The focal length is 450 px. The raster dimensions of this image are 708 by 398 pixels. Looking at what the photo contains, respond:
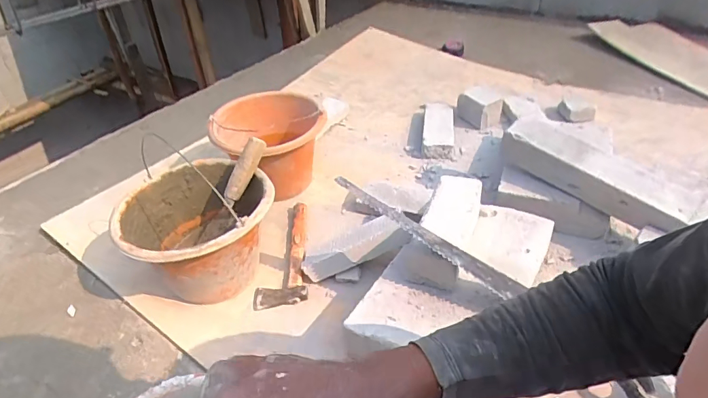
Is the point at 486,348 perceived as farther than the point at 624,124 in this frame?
No

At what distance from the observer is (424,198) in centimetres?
94.4

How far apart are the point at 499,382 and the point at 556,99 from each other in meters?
1.20

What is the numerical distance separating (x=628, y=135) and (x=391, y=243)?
2.472 ft

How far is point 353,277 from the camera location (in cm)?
80.2

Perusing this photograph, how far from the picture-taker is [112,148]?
133.1 cm

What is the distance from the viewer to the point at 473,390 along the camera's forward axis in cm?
34.4

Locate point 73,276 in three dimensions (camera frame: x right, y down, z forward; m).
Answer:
(-0.559, 0.154, 0.895)

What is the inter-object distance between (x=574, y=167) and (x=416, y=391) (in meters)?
0.65

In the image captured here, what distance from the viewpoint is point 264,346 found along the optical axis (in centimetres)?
72.4

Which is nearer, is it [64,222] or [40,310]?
[40,310]

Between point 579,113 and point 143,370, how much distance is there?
4.068 feet

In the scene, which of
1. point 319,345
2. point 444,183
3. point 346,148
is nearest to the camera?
point 319,345

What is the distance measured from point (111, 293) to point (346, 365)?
2.192 ft

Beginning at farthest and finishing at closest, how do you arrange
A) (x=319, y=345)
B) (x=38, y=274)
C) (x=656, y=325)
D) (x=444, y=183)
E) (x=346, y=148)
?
(x=346, y=148)
(x=38, y=274)
(x=444, y=183)
(x=319, y=345)
(x=656, y=325)

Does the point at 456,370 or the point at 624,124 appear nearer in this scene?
the point at 456,370

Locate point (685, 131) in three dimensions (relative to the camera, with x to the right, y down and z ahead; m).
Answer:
(0.851, -0.173, 1.150)

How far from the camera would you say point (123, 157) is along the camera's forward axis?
127.9 centimetres

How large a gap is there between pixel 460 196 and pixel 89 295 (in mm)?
708

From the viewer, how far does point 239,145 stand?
91.1 cm

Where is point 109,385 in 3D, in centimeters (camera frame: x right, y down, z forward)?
(-38.0, 29.0, 69.6)

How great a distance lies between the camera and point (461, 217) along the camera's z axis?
71.4 centimetres

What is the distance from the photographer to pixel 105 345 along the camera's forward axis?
29.88 inches
